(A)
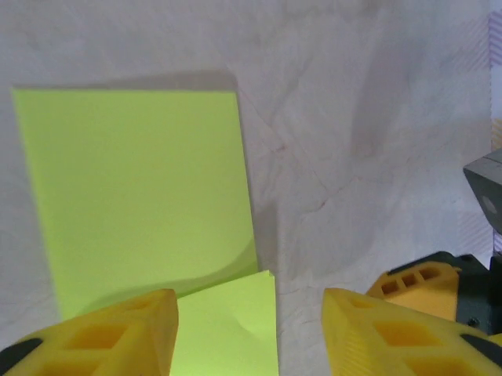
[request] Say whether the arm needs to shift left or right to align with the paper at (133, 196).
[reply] left
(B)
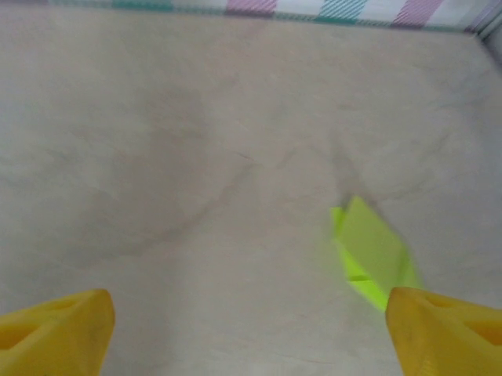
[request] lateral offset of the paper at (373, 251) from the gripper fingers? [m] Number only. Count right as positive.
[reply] +0.142
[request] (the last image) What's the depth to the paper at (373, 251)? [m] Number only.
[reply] 0.345
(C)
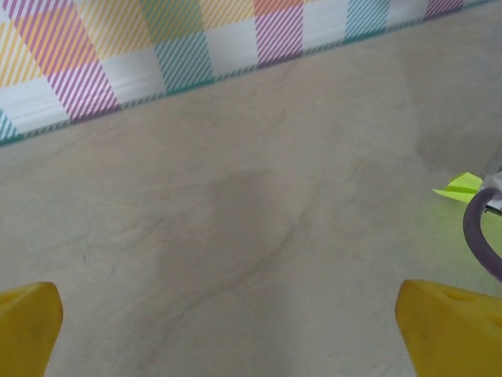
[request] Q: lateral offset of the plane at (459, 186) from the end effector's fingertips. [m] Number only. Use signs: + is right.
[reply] +0.249
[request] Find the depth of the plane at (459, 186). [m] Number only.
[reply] 0.350
